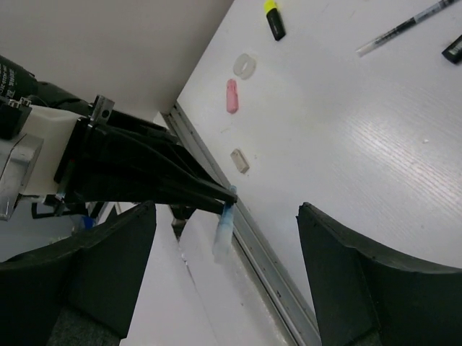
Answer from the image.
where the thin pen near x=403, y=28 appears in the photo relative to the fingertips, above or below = above
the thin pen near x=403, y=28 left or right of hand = right
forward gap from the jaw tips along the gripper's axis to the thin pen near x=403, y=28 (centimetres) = 33
